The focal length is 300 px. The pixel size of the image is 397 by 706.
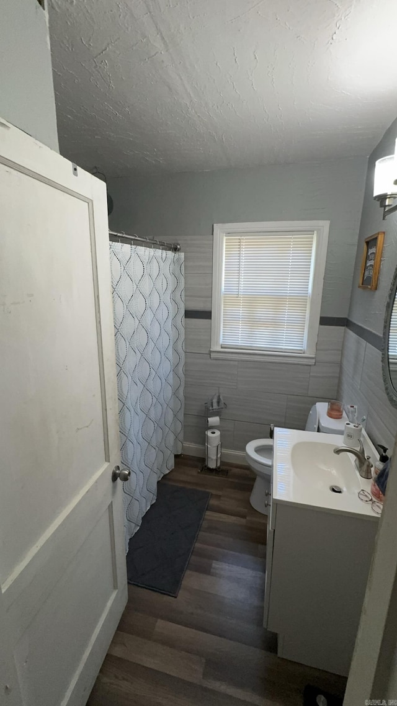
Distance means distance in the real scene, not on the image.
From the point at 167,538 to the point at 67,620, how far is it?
1014mm

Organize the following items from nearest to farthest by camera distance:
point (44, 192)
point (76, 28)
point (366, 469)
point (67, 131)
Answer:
1. point (44, 192)
2. point (76, 28)
3. point (366, 469)
4. point (67, 131)

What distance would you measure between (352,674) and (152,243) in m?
2.24

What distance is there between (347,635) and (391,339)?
1231 mm

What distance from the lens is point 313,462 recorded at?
151cm

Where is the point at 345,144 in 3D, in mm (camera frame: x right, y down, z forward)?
(896, -1270, 1816)

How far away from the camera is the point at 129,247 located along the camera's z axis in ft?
5.49

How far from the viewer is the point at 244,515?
83.1 inches

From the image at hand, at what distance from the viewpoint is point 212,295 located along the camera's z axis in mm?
2469

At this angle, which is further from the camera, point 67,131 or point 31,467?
point 67,131

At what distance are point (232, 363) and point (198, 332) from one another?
400 millimetres

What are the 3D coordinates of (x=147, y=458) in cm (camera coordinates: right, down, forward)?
(-36, 74, 209)

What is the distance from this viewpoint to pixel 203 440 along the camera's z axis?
9.09 feet

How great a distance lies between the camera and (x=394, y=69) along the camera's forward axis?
1172 millimetres

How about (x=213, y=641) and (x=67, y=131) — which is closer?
(x=213, y=641)

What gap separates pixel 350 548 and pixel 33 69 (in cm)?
185

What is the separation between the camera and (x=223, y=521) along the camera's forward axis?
2.06 metres

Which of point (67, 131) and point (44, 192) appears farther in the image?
point (67, 131)

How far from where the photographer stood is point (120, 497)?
4.37 ft

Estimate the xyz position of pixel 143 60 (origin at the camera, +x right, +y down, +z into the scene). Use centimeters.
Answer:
(-21, -112, 114)

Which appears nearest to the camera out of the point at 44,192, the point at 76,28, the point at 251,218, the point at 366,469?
the point at 44,192

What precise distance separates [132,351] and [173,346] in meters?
0.73

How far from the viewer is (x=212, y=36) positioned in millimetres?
1024
